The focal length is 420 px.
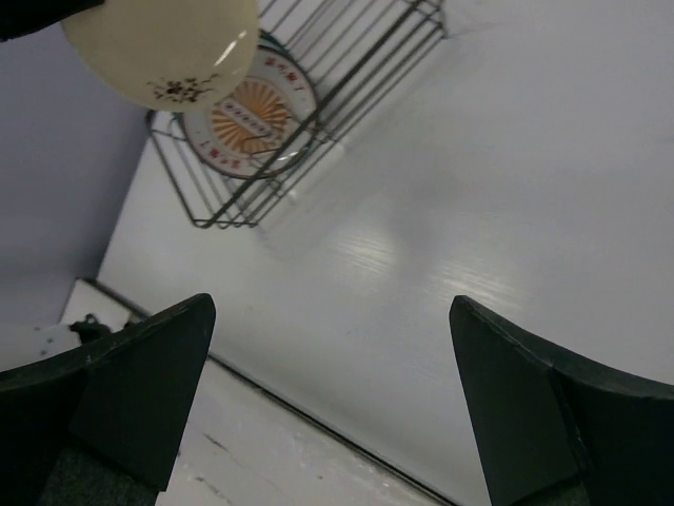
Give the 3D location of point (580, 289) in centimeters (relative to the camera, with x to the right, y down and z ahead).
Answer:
(22.2, 3.7, 38.9)

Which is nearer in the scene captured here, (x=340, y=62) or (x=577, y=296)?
(x=577, y=296)

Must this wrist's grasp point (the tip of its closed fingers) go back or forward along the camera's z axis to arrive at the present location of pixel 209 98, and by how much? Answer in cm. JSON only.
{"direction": "forward", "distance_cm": 22.8}

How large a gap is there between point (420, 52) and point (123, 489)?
550mm

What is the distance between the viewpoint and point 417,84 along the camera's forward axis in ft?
1.698

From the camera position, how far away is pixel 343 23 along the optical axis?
590 mm

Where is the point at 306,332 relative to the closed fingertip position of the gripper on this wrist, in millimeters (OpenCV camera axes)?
(-45, 87, 382)

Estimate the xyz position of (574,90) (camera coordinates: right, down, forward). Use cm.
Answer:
(23.7, -16.6, 42.4)

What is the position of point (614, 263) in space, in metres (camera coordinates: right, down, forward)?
(0.248, 0.012, 0.378)

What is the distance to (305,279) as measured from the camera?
547mm

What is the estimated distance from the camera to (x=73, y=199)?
2.508ft

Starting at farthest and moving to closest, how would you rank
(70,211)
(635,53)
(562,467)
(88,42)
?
(70,211), (635,53), (88,42), (562,467)

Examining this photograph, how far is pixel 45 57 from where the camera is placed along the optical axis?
2.218 ft

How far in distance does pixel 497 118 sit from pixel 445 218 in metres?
0.125

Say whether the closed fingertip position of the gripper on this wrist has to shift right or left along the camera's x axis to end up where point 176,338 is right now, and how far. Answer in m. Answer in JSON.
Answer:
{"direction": "left", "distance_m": 0.043}

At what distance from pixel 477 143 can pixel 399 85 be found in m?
0.138

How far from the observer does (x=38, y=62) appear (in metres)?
0.670

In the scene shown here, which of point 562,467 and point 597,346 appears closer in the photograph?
point 562,467

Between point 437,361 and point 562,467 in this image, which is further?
point 437,361

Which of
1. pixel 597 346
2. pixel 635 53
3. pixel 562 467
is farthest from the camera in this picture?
pixel 635 53

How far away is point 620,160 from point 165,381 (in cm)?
43.6

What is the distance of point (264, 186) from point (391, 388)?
13.18 inches

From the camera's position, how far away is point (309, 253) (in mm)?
552

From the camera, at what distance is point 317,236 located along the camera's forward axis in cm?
55.1

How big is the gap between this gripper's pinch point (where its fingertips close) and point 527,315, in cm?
32.1

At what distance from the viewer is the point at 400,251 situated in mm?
486
